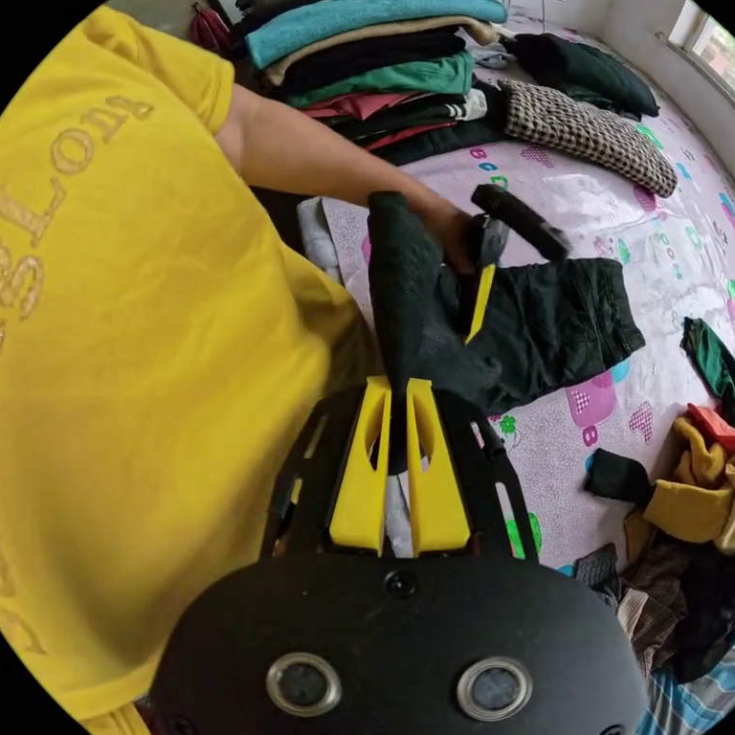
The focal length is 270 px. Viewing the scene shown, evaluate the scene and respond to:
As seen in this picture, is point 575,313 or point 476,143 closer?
point 575,313

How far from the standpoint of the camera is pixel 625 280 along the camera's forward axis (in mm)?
422

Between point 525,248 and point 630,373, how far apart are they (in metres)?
0.368

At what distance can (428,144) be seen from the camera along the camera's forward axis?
0.501 meters

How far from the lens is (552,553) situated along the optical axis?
41.1 centimetres

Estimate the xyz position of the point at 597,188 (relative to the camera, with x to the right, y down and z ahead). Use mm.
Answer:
(587, -484, 439)

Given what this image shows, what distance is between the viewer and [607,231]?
43.4 centimetres

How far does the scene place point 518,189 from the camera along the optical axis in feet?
1.554

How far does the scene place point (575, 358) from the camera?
0.406 meters

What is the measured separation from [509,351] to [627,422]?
35.5 centimetres

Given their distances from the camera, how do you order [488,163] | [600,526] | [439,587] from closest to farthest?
[439,587]
[600,526]
[488,163]

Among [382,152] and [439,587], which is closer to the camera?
[439,587]

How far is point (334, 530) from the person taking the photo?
0.060m

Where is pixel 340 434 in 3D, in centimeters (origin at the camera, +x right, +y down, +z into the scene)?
(-0.9, 2.2, 8.9)

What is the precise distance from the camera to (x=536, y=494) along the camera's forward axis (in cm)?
43.3

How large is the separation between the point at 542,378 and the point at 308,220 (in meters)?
0.582

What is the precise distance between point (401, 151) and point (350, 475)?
2.304 ft

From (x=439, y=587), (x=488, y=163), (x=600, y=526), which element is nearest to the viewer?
(x=439, y=587)

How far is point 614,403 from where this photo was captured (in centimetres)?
41.3

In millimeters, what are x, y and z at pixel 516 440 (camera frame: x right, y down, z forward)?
(283, 140, 451)

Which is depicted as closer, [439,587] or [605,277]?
[439,587]

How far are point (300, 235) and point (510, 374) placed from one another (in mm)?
532

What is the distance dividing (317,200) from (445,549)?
26.24 inches
